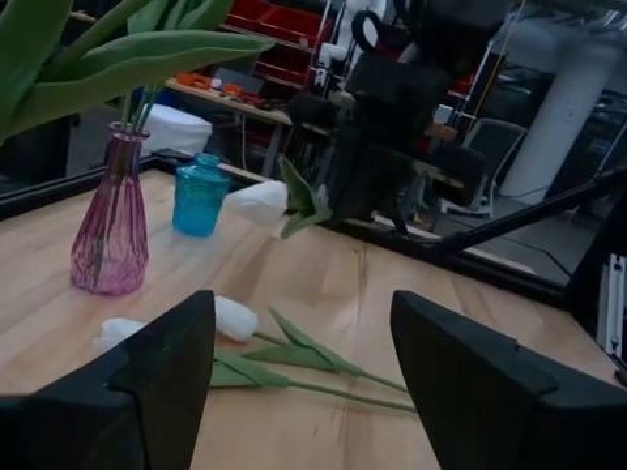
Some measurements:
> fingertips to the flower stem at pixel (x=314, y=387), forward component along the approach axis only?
approximately 17.6 cm
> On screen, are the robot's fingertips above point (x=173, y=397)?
yes
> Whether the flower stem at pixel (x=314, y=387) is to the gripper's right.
yes
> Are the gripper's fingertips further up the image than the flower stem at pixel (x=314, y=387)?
yes
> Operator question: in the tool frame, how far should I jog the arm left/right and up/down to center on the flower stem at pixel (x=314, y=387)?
right by 2.4 cm and down by 16.8 cm
